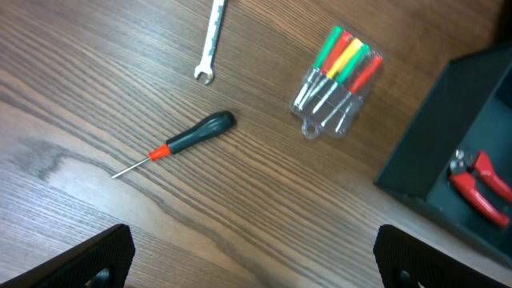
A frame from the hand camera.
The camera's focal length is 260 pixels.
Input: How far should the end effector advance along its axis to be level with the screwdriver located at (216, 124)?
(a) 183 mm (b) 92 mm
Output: (a) 183 mm
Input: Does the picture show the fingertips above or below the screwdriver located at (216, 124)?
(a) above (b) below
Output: (b) below
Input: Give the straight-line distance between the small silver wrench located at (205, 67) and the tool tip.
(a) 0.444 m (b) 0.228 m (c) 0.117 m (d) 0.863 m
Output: (b) 0.228 m
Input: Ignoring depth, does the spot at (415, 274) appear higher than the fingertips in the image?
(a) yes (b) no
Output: (b) no
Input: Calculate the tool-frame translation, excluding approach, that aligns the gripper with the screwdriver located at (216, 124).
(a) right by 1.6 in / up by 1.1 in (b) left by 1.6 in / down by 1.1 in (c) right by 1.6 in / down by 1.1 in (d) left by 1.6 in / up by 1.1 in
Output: (b) left by 1.6 in / down by 1.1 in
